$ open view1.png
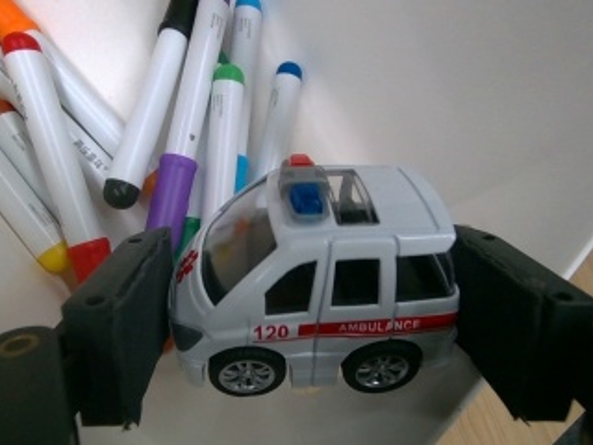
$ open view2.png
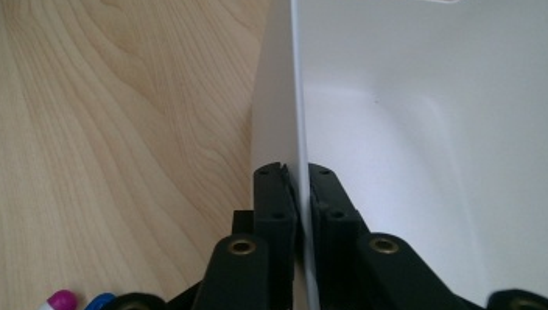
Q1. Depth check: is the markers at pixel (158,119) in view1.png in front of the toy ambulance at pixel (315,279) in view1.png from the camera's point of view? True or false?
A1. false

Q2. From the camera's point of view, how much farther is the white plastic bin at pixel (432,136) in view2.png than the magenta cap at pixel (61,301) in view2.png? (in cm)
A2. approx. 10.7 centimeters

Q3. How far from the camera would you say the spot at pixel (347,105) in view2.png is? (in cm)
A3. approx. 27.9 centimeters

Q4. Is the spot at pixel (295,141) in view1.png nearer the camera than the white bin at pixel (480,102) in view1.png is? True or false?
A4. false

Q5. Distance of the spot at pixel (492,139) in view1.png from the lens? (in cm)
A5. approx. 16.5 centimeters

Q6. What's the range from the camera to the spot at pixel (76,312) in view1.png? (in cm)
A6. approx. 6.2 centimeters

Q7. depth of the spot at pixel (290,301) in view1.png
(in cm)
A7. approx. 8.0 centimeters

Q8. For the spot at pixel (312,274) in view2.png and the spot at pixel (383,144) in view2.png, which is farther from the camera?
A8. the spot at pixel (383,144) in view2.png

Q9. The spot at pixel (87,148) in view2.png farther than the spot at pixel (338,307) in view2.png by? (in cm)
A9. approx. 14.4 centimeters

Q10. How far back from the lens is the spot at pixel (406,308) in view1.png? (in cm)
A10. approx. 8.4 centimeters

